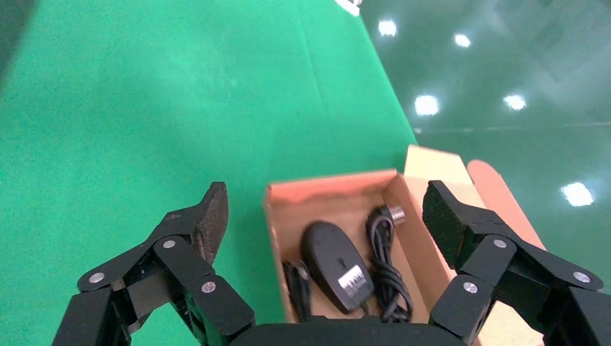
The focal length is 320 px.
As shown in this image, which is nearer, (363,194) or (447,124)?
(363,194)

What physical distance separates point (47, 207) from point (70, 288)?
0.310ft

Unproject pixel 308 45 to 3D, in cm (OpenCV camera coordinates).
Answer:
(0.1, -24.3, 58.3)

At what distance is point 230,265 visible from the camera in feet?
1.134

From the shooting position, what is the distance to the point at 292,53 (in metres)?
0.561

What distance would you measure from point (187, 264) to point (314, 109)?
43.4cm

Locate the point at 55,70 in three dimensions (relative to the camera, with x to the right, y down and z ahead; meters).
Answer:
(-0.342, -0.144, 0.422)

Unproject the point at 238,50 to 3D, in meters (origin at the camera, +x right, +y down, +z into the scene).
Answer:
(-0.117, -0.214, 0.530)

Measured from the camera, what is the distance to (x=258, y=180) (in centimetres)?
40.9

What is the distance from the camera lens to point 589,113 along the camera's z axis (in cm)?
71.2

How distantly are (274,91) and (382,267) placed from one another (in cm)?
31.0

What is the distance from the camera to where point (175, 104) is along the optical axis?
1.444 feet

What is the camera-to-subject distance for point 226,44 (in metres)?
0.530

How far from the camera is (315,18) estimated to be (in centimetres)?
63.6

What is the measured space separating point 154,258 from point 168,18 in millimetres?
554

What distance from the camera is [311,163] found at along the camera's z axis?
44.4cm

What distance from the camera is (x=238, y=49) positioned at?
53.2 centimetres

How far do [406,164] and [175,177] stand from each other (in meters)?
0.300

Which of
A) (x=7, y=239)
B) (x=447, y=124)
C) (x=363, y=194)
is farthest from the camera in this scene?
(x=447, y=124)

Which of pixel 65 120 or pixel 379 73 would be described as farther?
pixel 379 73

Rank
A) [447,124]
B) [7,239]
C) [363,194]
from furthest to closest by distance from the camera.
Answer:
[447,124] > [363,194] > [7,239]

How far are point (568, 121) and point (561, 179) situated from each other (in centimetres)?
20.0

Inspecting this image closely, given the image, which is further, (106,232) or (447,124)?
(447,124)
